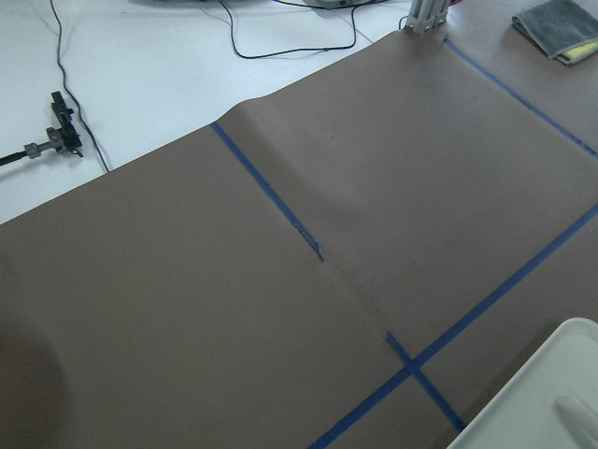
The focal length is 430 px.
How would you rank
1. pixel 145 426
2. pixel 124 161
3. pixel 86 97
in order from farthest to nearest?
pixel 86 97 → pixel 124 161 → pixel 145 426

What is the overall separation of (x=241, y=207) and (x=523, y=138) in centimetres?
40.3

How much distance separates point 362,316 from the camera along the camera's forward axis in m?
0.46

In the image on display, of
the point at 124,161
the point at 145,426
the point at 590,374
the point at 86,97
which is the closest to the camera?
the point at 145,426

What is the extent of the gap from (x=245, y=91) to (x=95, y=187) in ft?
0.81

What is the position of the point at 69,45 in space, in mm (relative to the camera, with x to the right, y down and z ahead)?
(-351, -278, 662)

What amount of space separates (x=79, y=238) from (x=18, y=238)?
0.224 feet

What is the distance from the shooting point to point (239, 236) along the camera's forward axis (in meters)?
0.51

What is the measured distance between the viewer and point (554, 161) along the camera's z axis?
0.59 meters

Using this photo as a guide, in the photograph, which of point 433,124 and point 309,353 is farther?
point 433,124

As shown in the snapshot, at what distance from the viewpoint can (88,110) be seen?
595 millimetres

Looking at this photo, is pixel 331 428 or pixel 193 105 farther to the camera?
pixel 193 105

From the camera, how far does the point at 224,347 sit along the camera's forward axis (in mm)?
440

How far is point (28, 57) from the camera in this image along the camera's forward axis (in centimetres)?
64.3

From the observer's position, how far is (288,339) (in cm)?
44.7

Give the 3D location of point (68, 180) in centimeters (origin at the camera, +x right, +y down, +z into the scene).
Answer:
(-28.5, -5.8, 53.6)

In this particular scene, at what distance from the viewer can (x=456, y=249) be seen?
511mm

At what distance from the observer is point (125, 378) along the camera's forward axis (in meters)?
0.42

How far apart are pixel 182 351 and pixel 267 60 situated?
0.45 meters

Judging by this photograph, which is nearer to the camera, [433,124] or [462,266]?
[462,266]

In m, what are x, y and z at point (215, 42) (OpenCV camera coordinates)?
(-0.132, -0.289, 0.681)

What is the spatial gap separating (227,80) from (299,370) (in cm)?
42.6

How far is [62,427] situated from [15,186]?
29.6cm
